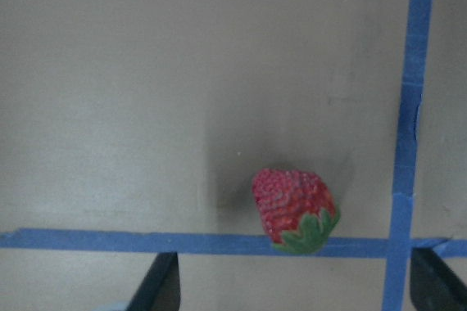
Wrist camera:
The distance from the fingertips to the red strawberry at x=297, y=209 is 1.1 in.
